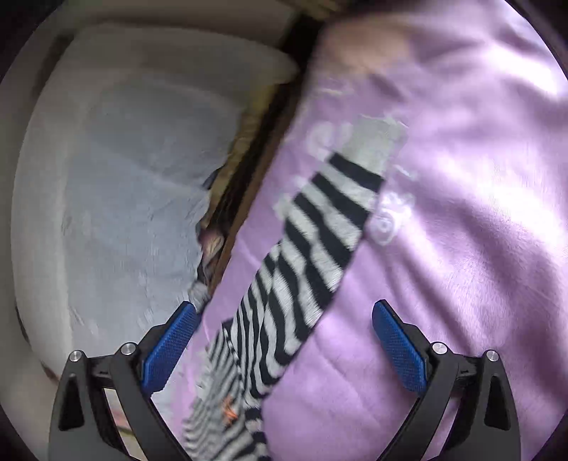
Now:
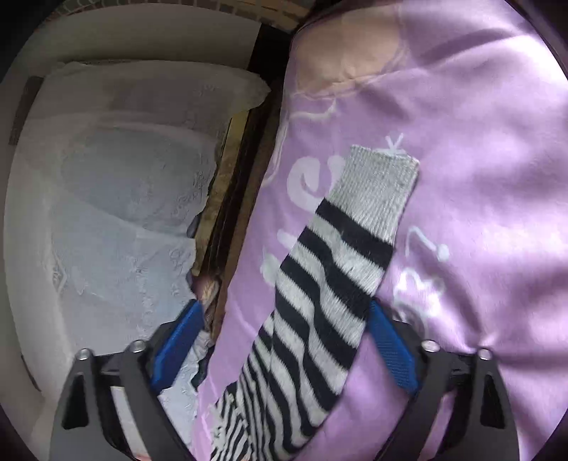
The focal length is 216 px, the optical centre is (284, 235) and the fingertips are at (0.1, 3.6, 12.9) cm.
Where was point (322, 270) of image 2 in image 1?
[326, 198]
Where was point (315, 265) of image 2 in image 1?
[320, 199]
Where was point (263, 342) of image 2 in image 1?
[267, 268]
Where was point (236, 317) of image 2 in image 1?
[243, 252]
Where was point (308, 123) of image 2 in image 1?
[328, 97]
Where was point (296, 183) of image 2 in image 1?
[313, 141]
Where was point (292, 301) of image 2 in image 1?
[298, 226]
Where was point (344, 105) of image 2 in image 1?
[358, 86]
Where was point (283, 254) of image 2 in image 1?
[295, 192]
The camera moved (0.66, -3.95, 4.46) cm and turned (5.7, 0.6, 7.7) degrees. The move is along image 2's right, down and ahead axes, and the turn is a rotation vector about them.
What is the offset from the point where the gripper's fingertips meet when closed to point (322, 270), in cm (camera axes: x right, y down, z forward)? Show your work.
In image 1: (326, 198)
Lens distortion: small
With the camera's turn undone = (326, 198) rotated by (-5.7, -0.6, -7.7) degrees = (319, 215)
Disparity in y = 215 - 270 = -55 px
Pixels from centre = 215 - 235 = -20 px
Depth = (focal length * move down - pixels from centre * move ahead) / disparity = (216 * (-3.95) - (-20) * 4.46) / (-55) = (-853.2 - (-89.2)) / (-55) = -764 / (-55) = 13.9 cm
Right of the camera ~ 2.5 cm
Down from the camera ~ 2.4 cm
Offset = (right, down, depth) - fingertips = (2.5, 2.4, 13.9) - (0.1, 3.6, 12.9) = (2.4, -1.2, 1.0) cm
Would the fingertips close on that exact spot? maybe
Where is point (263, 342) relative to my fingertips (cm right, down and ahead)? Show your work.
In image 1: (267, 268)
Lens distortion: too large to triangulate
Depth ~ 19.3 cm
Right of the camera ~ -2.1 cm
Down from the camera ~ 10.7 cm
Offset = (right, down, depth) - fingertips = (-2.1, 10.7, 19.3) - (0.1, 3.6, 12.9) = (-2.2, 7.1, 6.4) cm
Would the fingertips close on that exact spot? no
